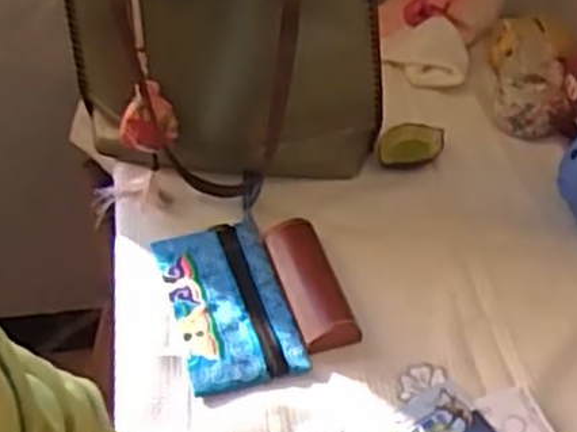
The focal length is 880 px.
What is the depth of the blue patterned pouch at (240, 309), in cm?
90.0
